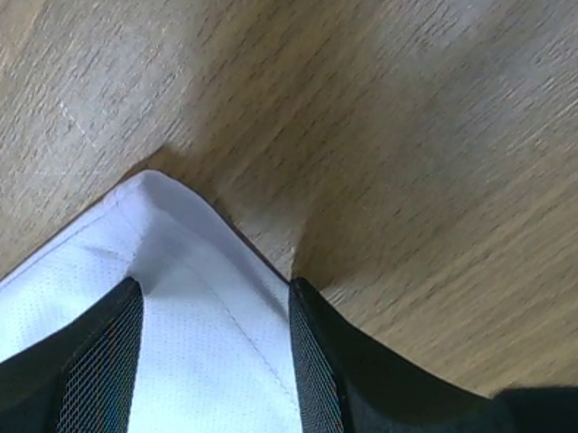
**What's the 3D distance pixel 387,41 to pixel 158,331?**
9.9 centimeters

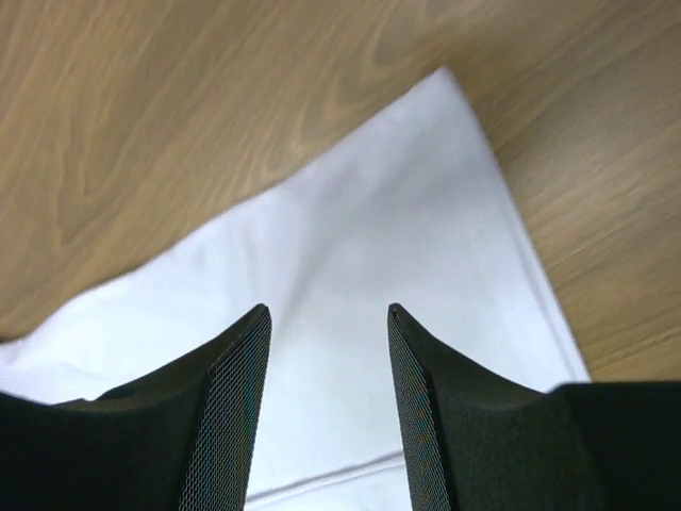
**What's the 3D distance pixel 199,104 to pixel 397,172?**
9.6 centimeters

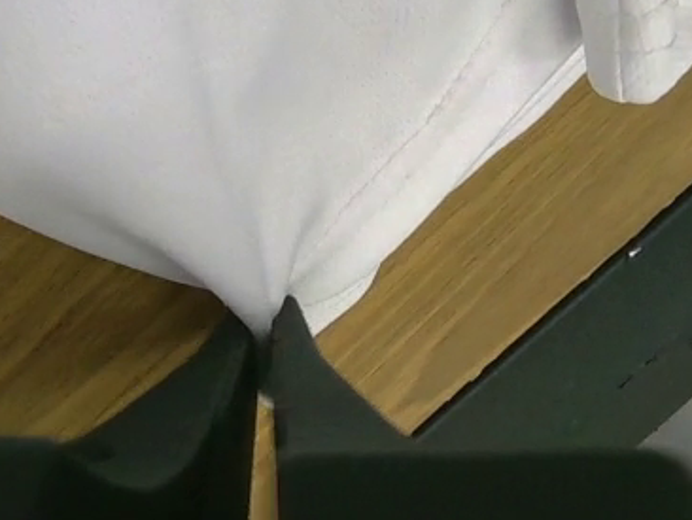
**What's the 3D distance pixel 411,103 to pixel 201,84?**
4.2 centimeters

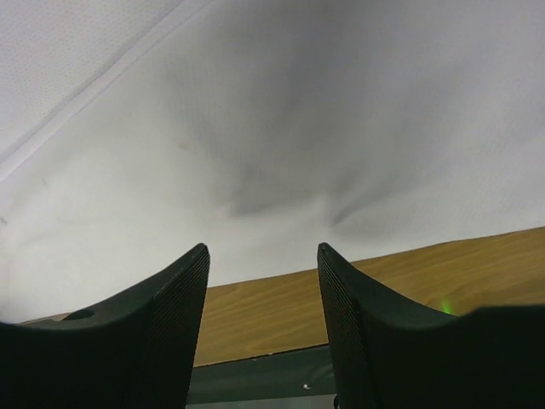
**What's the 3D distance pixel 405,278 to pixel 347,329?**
11.3 centimeters

